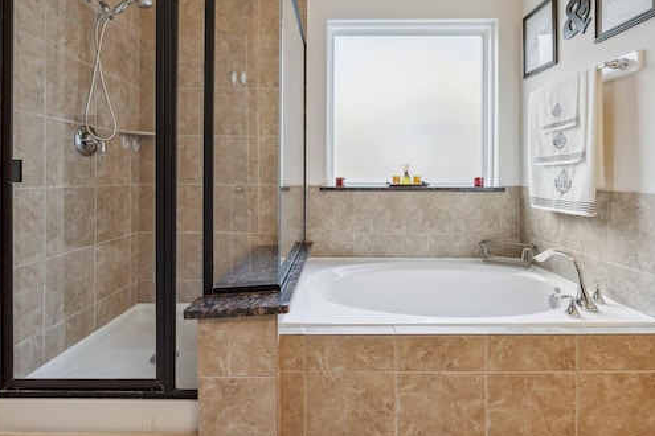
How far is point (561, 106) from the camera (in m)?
2.000
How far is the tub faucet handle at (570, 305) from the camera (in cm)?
169.3
